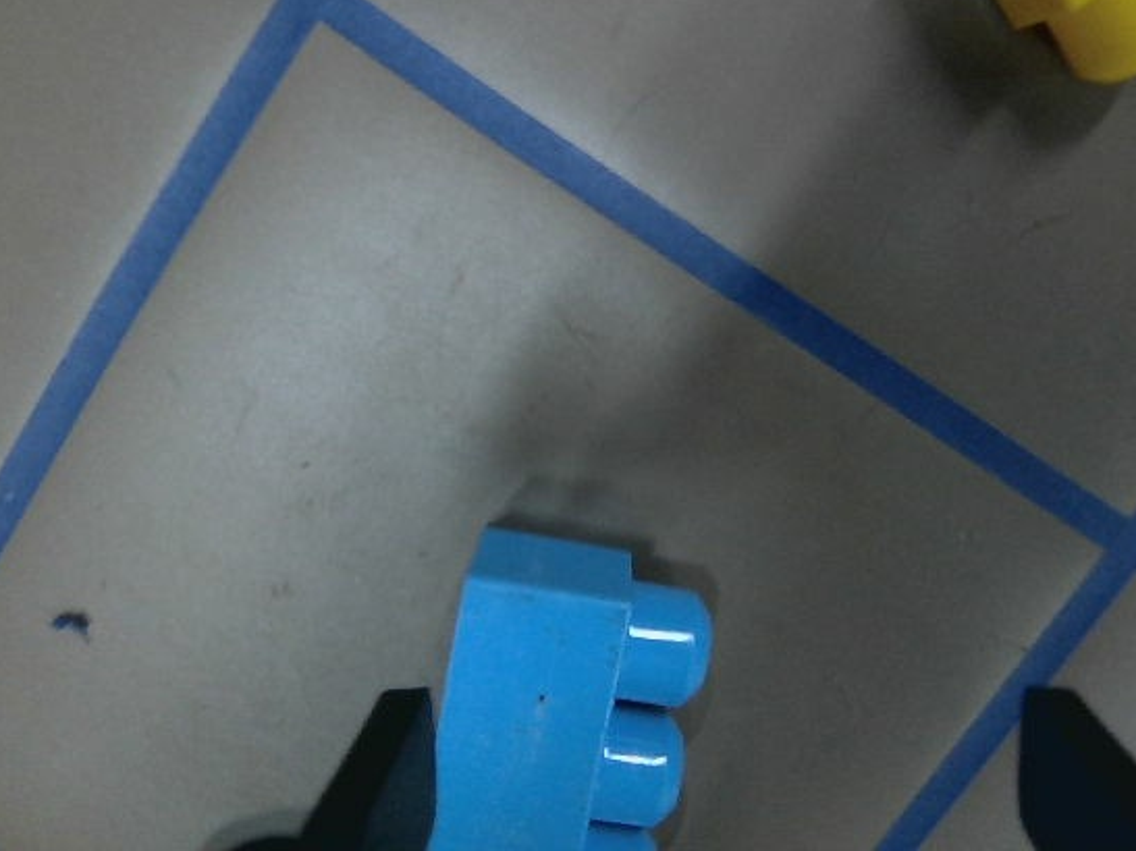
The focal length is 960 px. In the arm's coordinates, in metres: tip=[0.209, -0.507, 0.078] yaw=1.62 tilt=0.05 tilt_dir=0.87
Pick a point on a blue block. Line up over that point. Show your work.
Blue block: at (574, 654)
Going straight down, the gripper lands at: (698, 536)
Offset right in the image ≈ -0.030 m
Offset up in the image ≈ -0.016 m
Image right, in the arm's axes = (cos(yaw), sin(yaw)) = (cos(1.62), sin(1.62)) = (-0.049, 0.999)
Image up, in the arm's axes = (-sin(yaw), cos(yaw)) = (-0.999, -0.049)
Move = offset right × image right + offset up × image up = -0.030 × (-0.049, 0.999) + (-0.016) × (-0.999, -0.049) = (0.017, -0.029) m
New position = tip + move = (0.209, -0.507) + (0.017, -0.029) = (0.226, -0.536) m
Distance to move = √(0.017² + (-0.029)²) = 0.034 m
Lined up already (within 0.02 m)? 0.034 ≥ 0.02, so no
